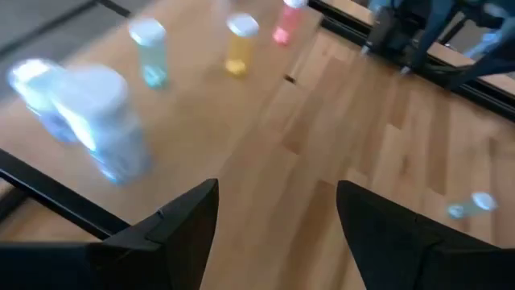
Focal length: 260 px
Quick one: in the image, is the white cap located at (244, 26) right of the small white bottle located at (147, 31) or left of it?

right

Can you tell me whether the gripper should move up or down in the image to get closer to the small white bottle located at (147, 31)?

up

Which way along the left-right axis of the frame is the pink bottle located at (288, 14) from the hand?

right

